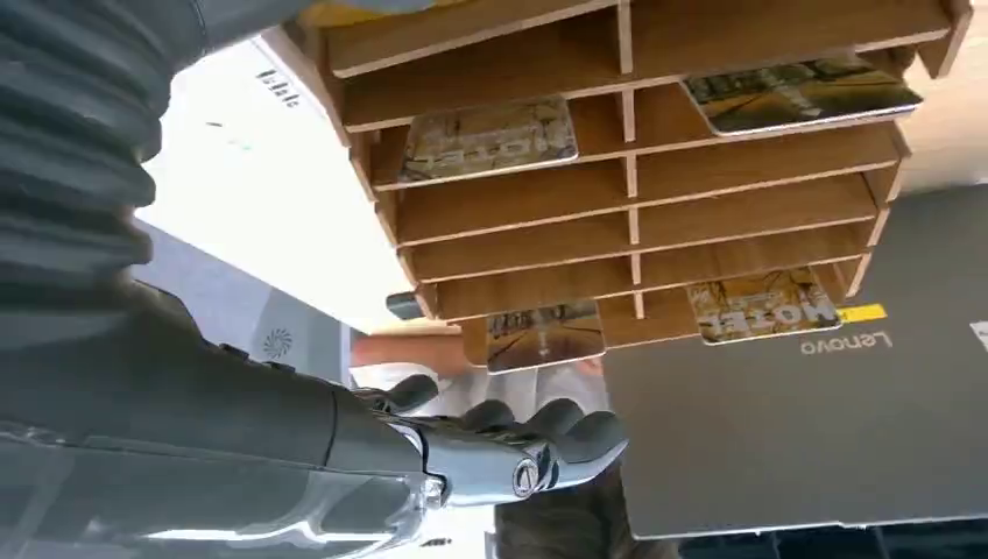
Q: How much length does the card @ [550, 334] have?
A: Based on the photo, the length of the card @ [550, 334] is estimated at 5.4 centimeters.
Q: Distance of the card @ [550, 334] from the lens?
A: The estimated depth of the card @ [550, 334] from the camera is 23.6 centimeters.
